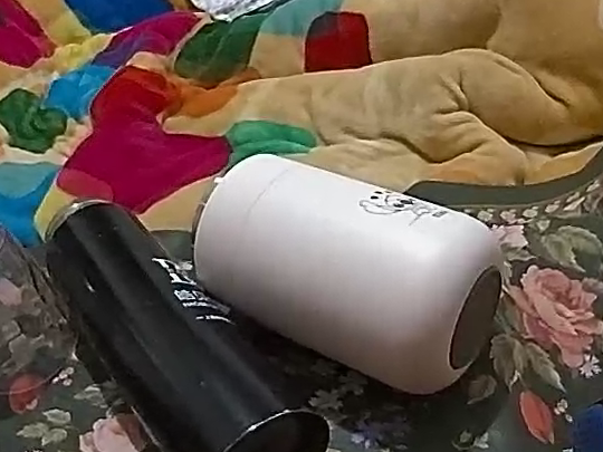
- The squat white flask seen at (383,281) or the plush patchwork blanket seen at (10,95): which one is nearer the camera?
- the squat white flask
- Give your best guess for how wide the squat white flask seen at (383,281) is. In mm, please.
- approximately 78 mm
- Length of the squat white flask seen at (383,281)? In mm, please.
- approximately 146 mm
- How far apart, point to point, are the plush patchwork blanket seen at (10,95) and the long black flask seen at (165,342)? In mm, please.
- approximately 672 mm
